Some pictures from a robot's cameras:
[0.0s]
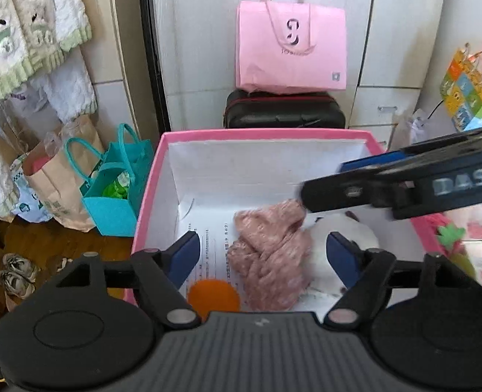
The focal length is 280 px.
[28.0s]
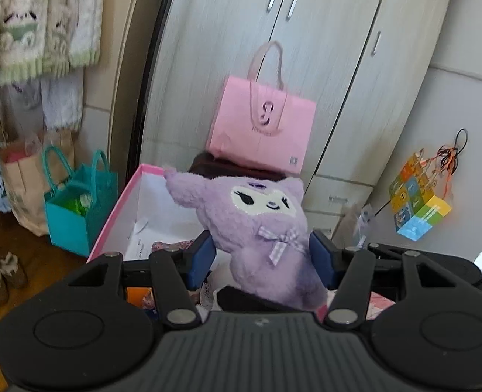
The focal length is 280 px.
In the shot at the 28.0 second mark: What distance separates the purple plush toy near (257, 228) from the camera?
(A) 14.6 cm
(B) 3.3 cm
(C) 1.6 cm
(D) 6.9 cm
A
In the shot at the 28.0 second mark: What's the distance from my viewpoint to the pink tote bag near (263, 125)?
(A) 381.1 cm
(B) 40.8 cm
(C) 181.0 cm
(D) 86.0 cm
D
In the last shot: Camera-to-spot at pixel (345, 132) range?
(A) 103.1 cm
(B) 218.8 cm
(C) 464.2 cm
A
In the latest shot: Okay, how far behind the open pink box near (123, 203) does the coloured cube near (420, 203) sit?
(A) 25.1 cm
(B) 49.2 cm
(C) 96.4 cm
B
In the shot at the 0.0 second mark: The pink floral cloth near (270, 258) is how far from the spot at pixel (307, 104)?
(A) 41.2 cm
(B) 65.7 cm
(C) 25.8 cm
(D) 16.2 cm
B
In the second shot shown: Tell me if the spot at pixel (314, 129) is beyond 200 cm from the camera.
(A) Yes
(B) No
B
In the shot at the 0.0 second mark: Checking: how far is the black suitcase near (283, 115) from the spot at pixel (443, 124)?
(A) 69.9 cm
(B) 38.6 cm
A
